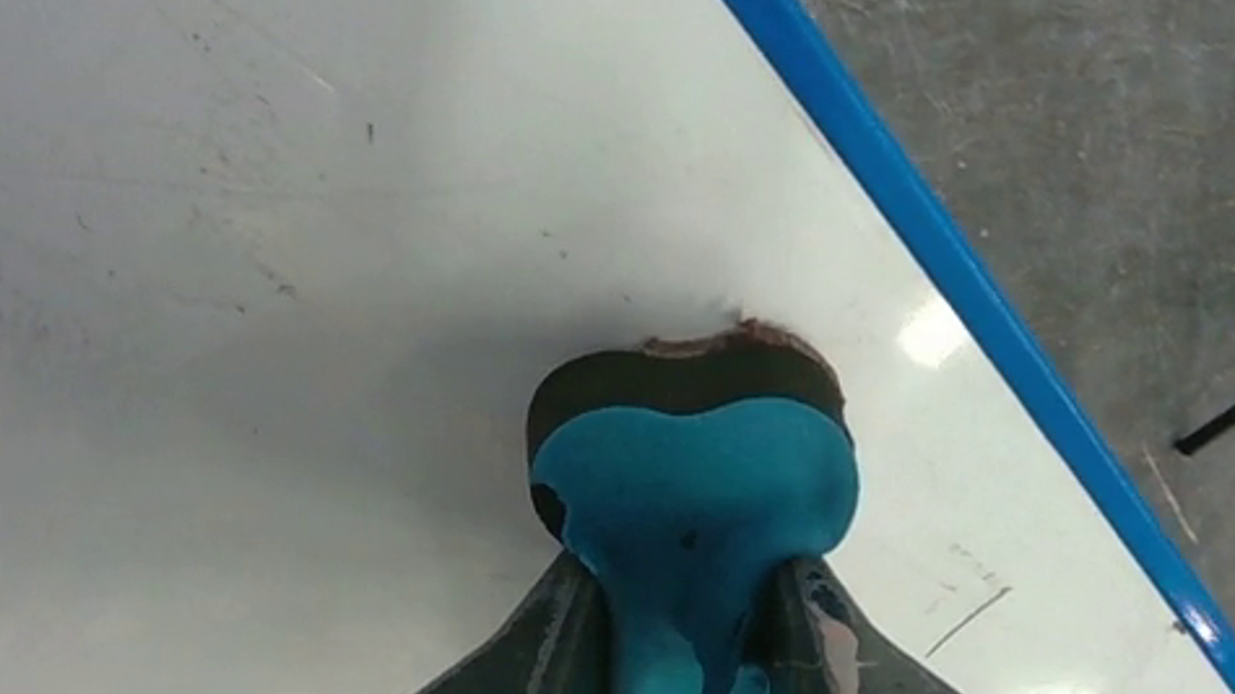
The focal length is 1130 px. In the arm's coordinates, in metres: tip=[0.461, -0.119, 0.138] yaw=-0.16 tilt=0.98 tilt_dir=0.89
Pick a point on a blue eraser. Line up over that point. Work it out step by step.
Blue eraser: pixel (692, 471)
Where the gripper would land: (342, 467)
Gap right in the image ≈ -0.012 m, ignoring height (the point only appears right of the landing spot because of the viewpoint)
Gap up in the image ≈ 0.014 m
Image right, in the arm's axes = (cos(yaw), sin(yaw)) = (cos(-0.16), sin(-0.16)) = (0.987, -0.159)
Image up, in the arm's axes = (-sin(yaw), cos(yaw)) = (0.159, 0.987)
Move = gap right × image right + gap up × image up = -0.012 × (0.987, -0.159) + 0.014 × (0.159, 0.987) = (-0.010, 0.016) m
New position = tip + move = (0.461, -0.119) + (-0.010, 0.016) = (0.451, -0.103) m
Length of the move = √((-0.010)² + 0.016²) = 0.019 m
Lined up to begin with (within 0.02 m)? 0.019 < 0.02, so yes
